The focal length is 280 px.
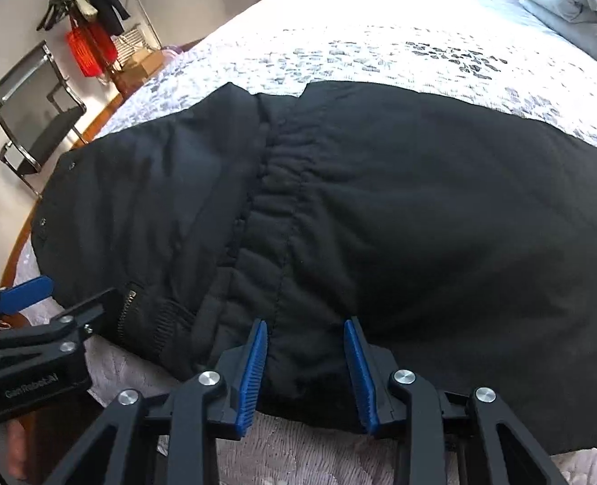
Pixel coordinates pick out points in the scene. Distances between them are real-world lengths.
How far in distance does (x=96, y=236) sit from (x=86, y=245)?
14mm

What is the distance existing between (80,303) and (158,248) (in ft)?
0.228

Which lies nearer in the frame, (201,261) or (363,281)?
(363,281)

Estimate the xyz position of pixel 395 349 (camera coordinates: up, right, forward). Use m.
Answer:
(-0.050, 0.046, 0.118)

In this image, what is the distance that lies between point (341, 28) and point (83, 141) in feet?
6.561

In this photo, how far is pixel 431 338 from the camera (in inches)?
4.43

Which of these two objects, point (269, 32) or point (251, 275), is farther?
point (269, 32)

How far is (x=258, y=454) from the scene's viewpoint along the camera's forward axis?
0.128m

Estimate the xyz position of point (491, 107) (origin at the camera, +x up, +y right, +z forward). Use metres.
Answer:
(0.160, 0.221, 0.234)

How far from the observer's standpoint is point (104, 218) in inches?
7.95

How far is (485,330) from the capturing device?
102 mm

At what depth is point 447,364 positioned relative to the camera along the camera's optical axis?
104 mm

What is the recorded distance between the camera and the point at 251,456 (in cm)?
12.8

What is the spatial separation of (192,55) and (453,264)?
0.755 meters

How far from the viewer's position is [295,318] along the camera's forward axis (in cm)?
13.1

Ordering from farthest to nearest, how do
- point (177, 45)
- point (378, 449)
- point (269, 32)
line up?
point (177, 45) > point (269, 32) > point (378, 449)

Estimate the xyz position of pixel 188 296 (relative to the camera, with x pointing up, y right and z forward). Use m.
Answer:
(-0.031, -0.064, 0.150)

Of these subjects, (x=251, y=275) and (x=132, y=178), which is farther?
(x=132, y=178)

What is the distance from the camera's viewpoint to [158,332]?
144 mm

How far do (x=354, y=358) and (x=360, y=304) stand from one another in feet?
0.125

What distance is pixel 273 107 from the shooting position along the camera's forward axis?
0.212 metres

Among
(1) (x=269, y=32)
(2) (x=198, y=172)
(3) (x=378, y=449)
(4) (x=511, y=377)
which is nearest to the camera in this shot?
(4) (x=511, y=377)

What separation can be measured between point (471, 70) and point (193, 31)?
8.354ft
